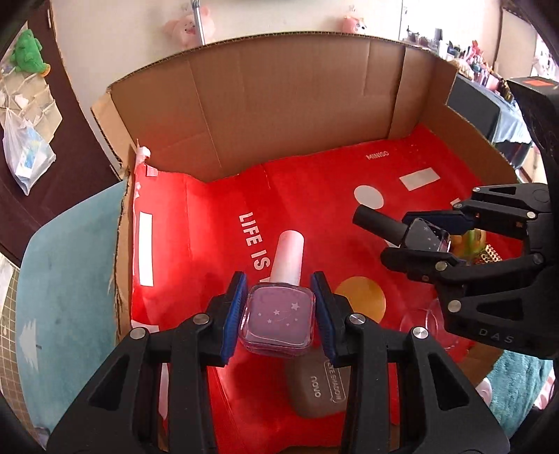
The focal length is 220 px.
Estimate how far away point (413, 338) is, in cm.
6.0
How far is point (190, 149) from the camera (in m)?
0.178
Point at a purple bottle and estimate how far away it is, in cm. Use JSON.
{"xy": [278, 314], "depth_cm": 9.2}
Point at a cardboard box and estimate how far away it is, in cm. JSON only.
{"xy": [214, 111], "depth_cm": 15.9}
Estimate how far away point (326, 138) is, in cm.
22.2
